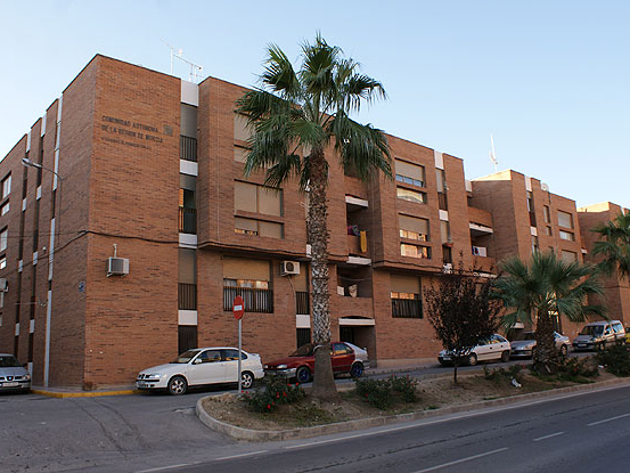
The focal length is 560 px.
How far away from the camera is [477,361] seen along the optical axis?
27.2m

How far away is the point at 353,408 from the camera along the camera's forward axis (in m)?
13.2

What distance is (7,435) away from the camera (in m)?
10.4

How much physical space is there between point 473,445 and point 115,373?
14.5m

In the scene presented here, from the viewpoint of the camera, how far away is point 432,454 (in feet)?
28.7

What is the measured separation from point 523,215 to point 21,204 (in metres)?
31.9

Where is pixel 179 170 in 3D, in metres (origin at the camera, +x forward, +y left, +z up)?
(23.28, 5.67, 2.76)

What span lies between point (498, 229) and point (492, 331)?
2404 cm

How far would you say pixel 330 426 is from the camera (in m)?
11.8

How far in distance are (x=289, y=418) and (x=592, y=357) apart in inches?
670

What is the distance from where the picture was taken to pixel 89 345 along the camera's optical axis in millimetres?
19601

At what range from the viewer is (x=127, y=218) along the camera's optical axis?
70.2ft

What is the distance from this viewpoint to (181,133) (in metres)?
24.0

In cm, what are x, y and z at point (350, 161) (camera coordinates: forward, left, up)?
(1553, -99, 210)

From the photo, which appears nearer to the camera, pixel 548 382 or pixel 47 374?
pixel 548 382

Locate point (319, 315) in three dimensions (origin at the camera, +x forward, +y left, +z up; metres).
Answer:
(13.75, -0.11, -1.94)

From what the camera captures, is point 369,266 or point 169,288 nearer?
point 169,288

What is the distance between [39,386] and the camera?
22.2m

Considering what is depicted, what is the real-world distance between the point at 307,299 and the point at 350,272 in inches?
197

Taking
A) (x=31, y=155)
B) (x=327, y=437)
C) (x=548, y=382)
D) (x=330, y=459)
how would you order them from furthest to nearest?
(x=31, y=155)
(x=548, y=382)
(x=327, y=437)
(x=330, y=459)

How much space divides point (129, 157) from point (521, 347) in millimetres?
22313

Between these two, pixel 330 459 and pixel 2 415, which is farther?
pixel 2 415

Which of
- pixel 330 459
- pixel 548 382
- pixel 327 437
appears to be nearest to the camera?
pixel 330 459
